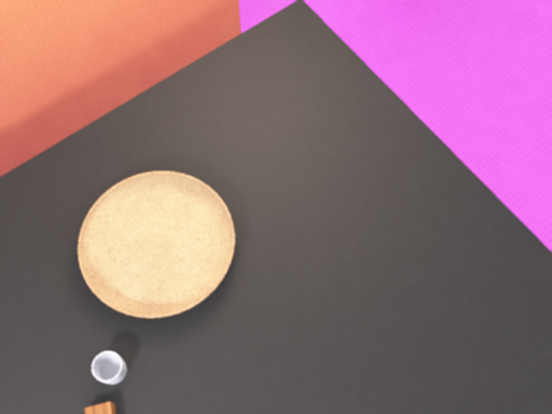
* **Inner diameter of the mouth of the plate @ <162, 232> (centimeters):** 23.8 centimetres
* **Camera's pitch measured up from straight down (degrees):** 24 deg
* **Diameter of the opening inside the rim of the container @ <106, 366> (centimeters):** 3.9 centimetres
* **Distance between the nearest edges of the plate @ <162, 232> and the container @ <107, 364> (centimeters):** 5.9 centimetres
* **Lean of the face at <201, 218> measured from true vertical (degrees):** 90 deg
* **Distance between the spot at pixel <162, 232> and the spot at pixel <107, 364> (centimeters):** 21.9 centimetres
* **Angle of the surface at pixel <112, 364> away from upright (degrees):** 90 deg
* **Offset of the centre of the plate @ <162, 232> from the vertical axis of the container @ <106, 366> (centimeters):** 20.1 centimetres
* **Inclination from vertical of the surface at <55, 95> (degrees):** 0 deg
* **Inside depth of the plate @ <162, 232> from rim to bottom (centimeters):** 2.3 centimetres
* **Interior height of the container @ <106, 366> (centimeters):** 3.2 centimetres
